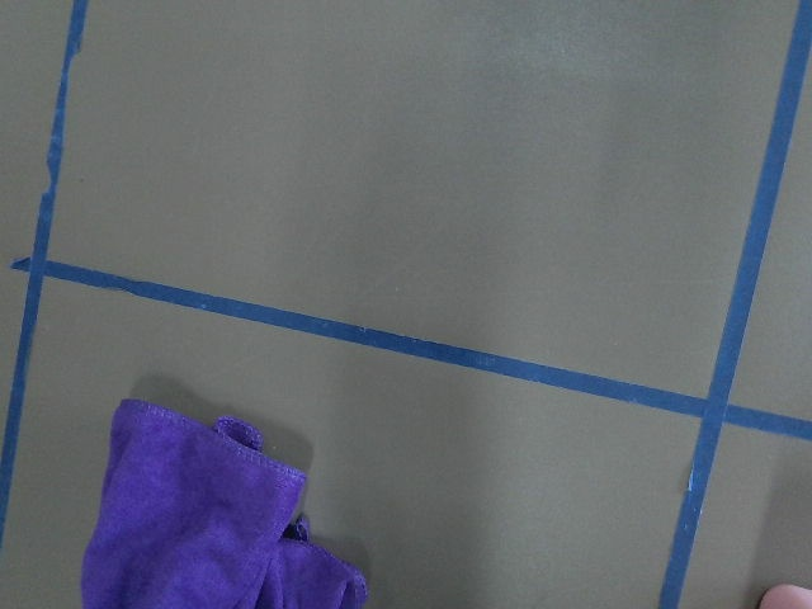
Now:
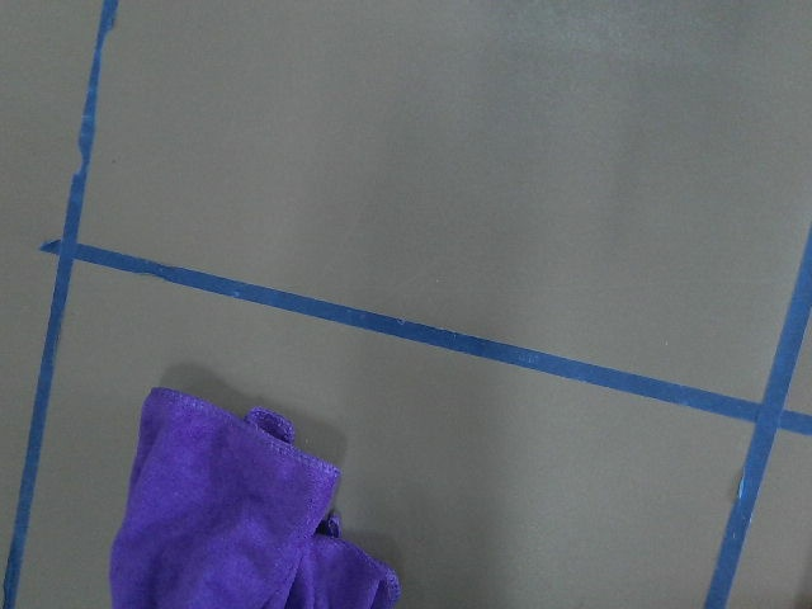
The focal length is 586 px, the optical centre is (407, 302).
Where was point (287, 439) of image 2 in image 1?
[254, 446]
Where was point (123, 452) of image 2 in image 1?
[95, 464]
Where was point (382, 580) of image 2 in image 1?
[349, 581]
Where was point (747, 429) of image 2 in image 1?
[695, 424]
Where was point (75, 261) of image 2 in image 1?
[45, 278]
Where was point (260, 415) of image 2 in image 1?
[228, 423]
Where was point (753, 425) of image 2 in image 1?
[699, 420]
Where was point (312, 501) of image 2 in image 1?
[279, 506]
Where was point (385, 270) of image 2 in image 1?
[346, 280]
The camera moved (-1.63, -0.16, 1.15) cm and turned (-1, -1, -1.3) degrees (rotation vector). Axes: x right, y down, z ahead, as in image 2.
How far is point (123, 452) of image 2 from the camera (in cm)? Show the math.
Same point in image 1: (95, 464)
Lens distortion: small
Corrected for the turn = (95, 464) rotated by (1, 1, 1.3) degrees = (106, 445)
Parallax in x = 106 - 123 = -17 px
Pixels from centre = 106 - 407 = -301 px
Depth = (focal length * move right - pixels from centre * move ahead) / parallax = (586 * (-1.63) - (-301) * 1.15) / (-17) = (-955.18 - (-346.15)) / (-17) = -609.03 / (-17) = 35.8 cm
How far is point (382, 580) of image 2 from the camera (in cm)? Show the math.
Same point in image 1: (349, 581)
Lens distortion: small
Corrected for the turn = (349, 581) rotated by (1, 1, 1.3) degrees = (354, 567)
Parallax in x = 354 - 382 = -28 px
Pixels from centre = 354 - 407 = -53 px
Depth = (focal length * move right - pixels from centre * move ahead) / parallax = (586 * (-1.63) - (-53) * 1.15) / (-28) = (-955.18 - (-60.95)) / (-28) = -894.23 / (-28) = 31.9 cm
